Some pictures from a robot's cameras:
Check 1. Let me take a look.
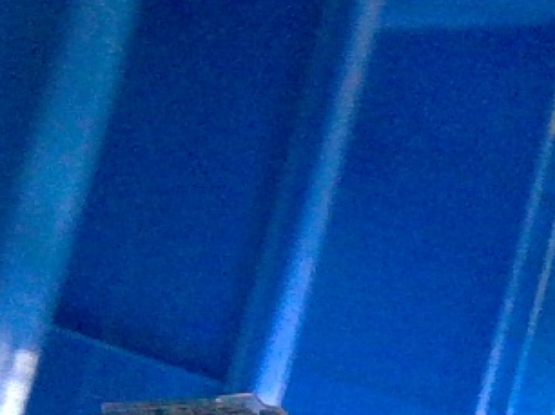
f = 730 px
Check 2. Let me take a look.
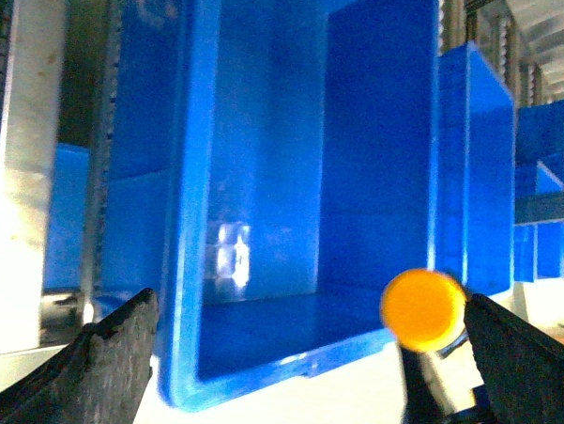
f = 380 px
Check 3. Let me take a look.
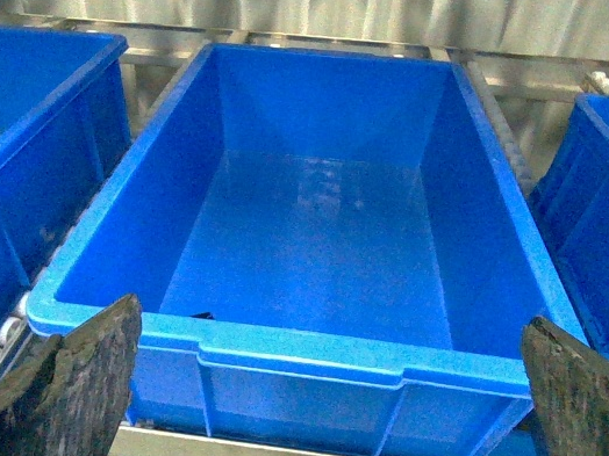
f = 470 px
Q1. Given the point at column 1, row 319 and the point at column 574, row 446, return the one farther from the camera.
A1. the point at column 1, row 319

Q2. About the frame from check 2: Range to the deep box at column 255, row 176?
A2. about 464 mm

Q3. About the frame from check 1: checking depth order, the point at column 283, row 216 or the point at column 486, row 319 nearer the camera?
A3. the point at column 283, row 216

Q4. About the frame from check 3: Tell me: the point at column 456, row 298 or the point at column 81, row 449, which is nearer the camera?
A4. the point at column 81, row 449

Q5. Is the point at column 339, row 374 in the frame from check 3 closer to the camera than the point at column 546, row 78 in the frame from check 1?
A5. yes

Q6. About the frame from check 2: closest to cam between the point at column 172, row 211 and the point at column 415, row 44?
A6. the point at column 172, row 211

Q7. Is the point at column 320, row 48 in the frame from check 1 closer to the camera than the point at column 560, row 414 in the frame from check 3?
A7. no

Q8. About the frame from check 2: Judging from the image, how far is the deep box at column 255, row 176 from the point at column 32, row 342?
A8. about 286 mm

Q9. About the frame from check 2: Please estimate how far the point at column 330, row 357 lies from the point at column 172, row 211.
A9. about 180 mm

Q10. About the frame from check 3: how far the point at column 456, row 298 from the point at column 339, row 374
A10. about 276 mm

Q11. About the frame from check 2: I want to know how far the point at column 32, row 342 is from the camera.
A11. about 259 mm

